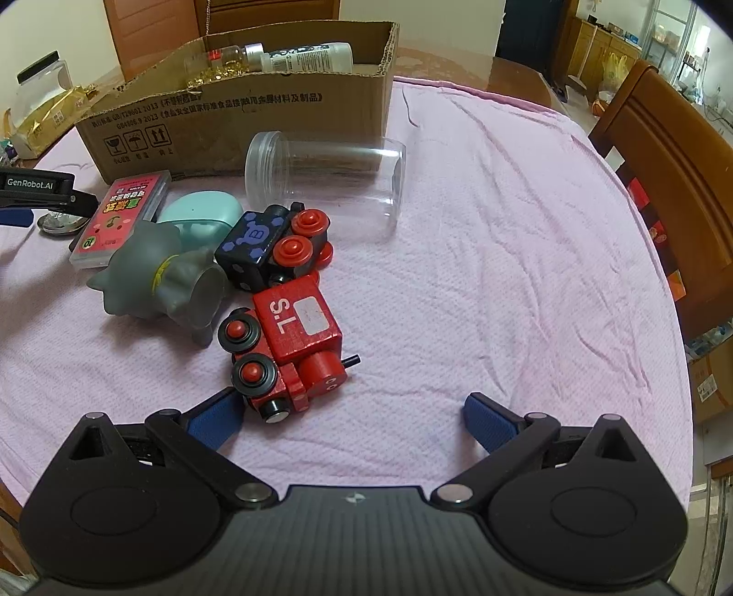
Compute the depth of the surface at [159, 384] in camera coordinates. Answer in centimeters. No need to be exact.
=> 15
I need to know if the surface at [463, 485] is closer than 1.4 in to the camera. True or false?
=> false
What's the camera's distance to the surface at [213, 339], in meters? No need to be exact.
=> 0.16
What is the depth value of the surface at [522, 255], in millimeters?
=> 196
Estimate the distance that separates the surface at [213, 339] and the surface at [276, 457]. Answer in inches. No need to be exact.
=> 3
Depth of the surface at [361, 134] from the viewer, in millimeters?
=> 196
